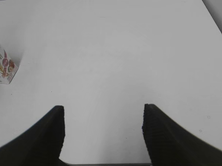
Input: What's the lateral misalignment of the bottle @ (1,67) relative to the jaws?
Output: left: 21.6cm
Input: In the approach direction, what's the distance between the fingertips and the bottle @ (1,67)?
Output: 27.2cm
